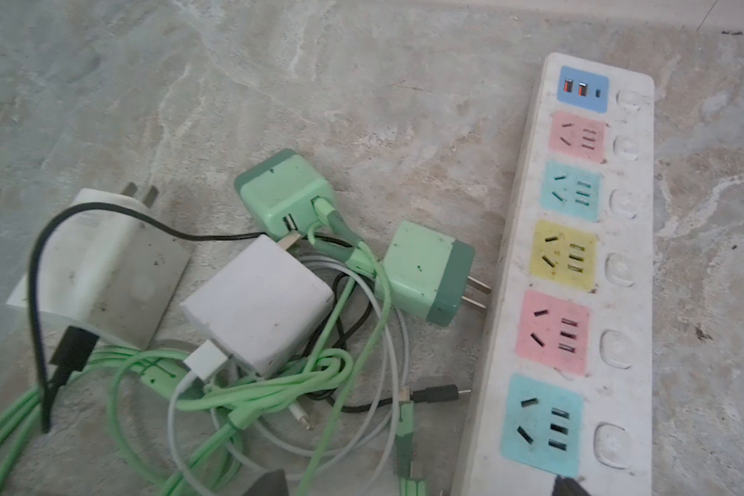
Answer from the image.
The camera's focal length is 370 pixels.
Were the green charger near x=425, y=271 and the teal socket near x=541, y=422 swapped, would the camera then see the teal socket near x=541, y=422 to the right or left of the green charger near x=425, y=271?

left

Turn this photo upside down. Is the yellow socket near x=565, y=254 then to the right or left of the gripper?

left

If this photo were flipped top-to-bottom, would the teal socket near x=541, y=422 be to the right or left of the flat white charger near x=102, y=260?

right

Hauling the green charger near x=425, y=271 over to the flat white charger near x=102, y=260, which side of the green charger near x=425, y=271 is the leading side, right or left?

left

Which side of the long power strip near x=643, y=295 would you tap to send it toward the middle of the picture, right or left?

right

